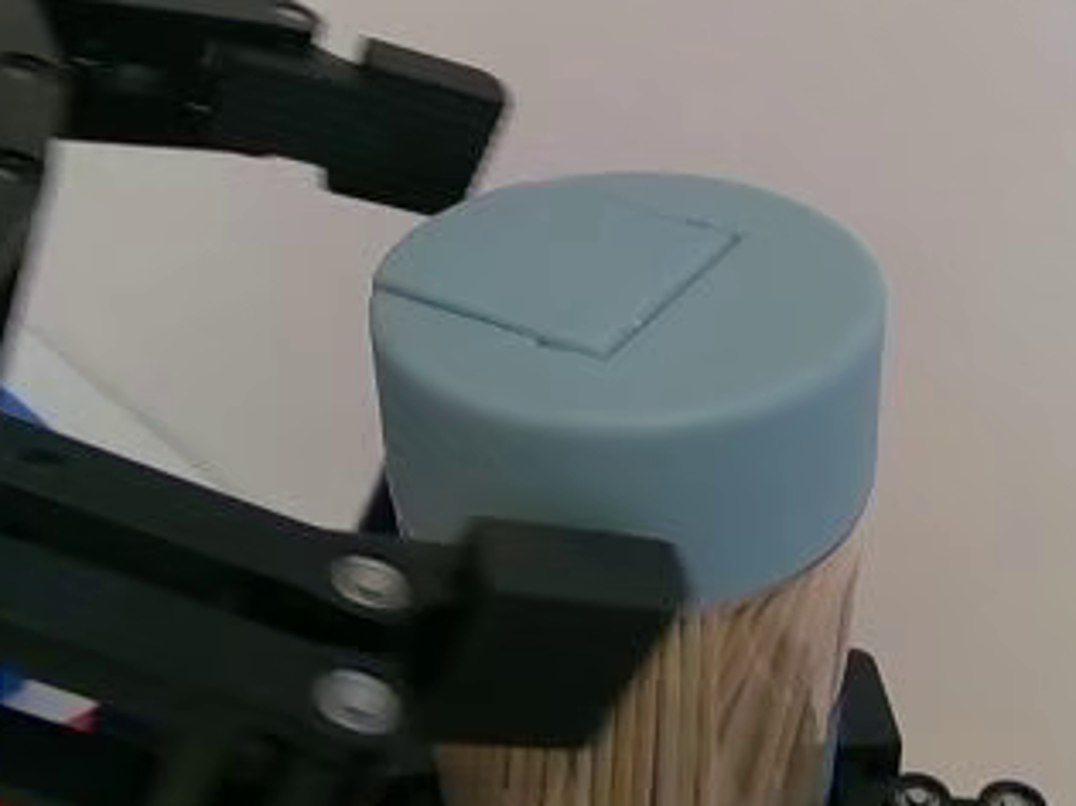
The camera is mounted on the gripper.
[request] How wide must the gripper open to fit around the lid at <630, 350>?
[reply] Something like 4.4 centimeters.
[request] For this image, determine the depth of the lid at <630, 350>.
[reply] Roughly 11.2 centimeters.
